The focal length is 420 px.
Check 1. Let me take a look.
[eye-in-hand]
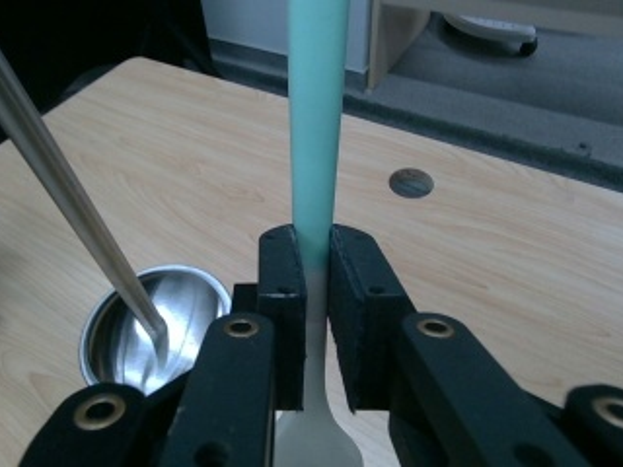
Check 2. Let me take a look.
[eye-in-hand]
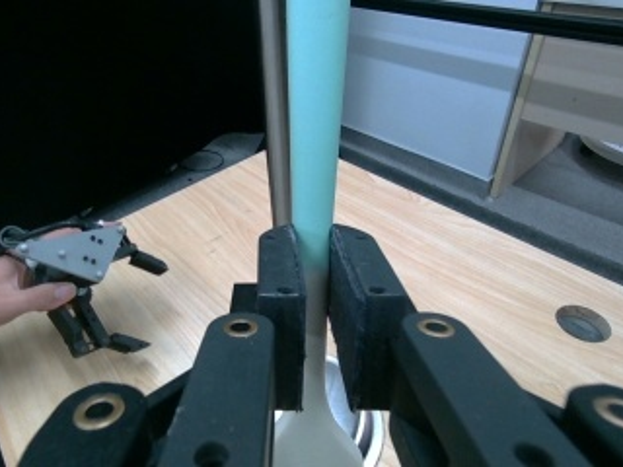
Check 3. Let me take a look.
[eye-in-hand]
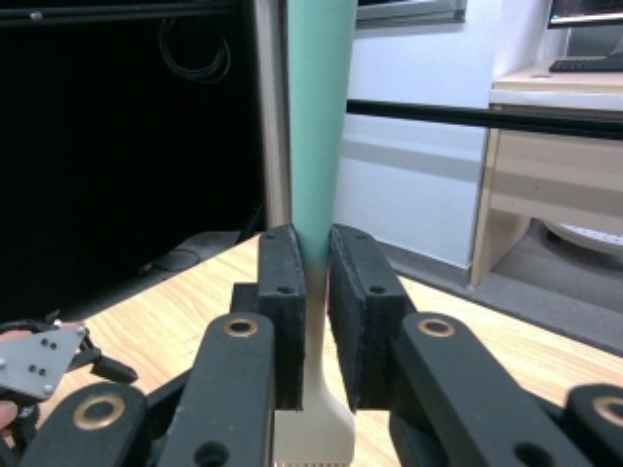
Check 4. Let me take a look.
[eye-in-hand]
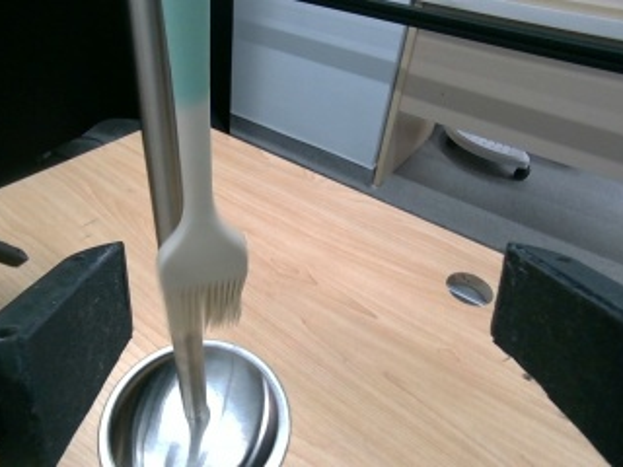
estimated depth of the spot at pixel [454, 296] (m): 0.469
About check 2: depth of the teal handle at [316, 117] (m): 0.083
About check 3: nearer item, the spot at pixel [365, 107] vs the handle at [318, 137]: handle at [318, 137]
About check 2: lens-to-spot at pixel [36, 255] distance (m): 0.333
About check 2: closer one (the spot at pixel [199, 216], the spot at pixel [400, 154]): spot at pixel [199, 216]
